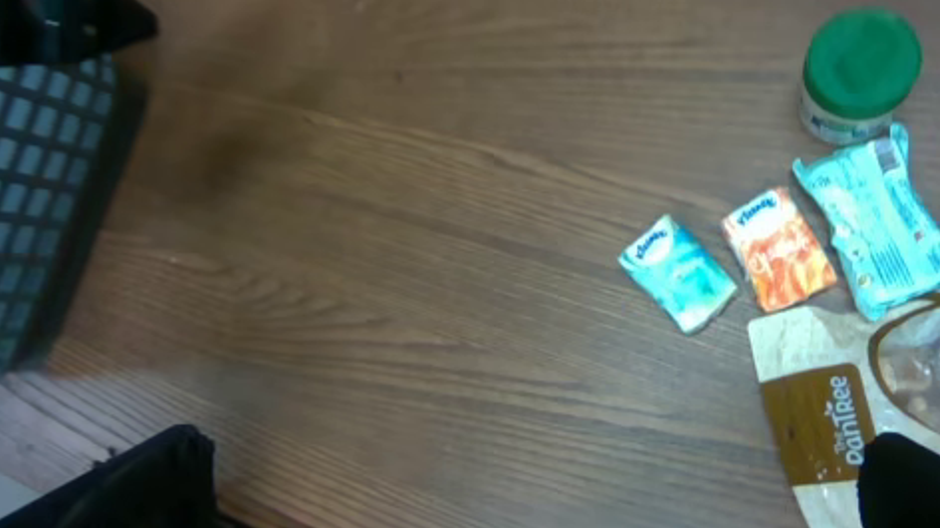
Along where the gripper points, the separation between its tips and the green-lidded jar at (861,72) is 321 millimetres.
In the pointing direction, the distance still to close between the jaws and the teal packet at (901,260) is 296 millimetres.
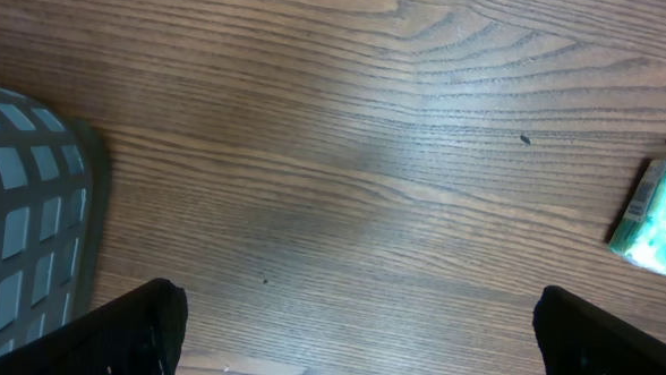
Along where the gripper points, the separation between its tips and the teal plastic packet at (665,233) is 136 millimetres.
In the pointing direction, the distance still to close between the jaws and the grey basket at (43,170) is 91 millimetres.
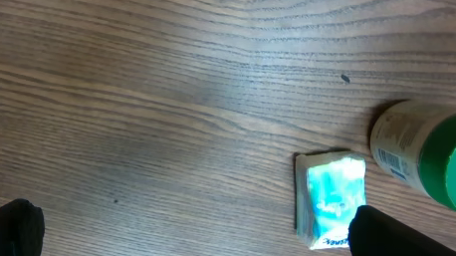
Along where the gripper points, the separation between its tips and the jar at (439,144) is 99 millimetres.
